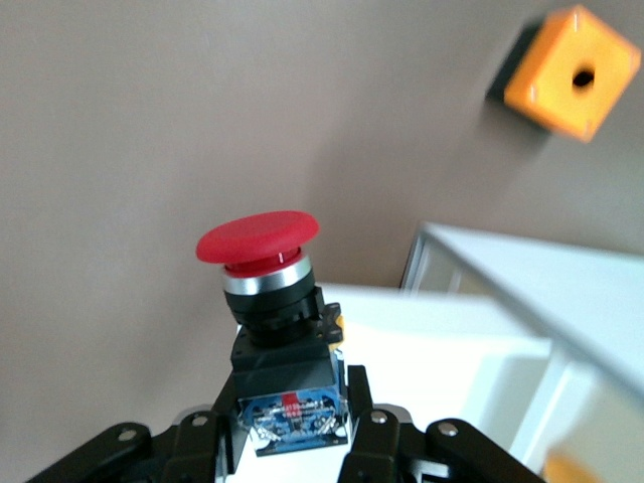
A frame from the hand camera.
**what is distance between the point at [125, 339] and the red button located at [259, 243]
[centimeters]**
36.2 cm

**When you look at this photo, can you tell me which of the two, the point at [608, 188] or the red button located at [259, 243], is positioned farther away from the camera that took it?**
The point at [608, 188]

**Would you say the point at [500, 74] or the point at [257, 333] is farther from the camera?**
The point at [500, 74]

